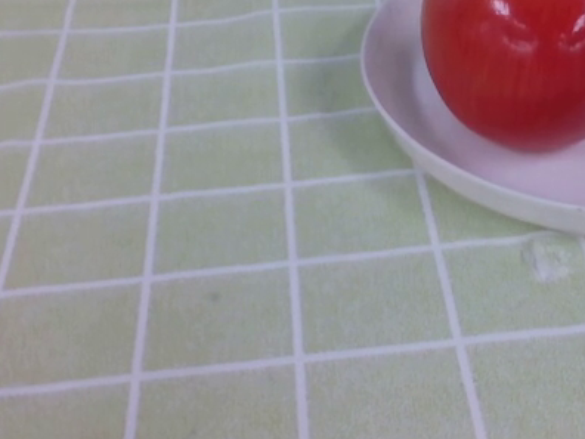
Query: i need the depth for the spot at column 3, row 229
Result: About 32.1 centimeters.
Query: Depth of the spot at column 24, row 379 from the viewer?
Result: About 27.2 centimeters.
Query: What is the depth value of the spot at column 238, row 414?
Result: About 25.3 centimeters.
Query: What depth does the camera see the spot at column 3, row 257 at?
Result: About 31.1 centimeters.
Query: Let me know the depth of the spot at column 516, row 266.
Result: About 28.0 centimeters.
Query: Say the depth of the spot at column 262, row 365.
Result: About 26.5 centimeters.
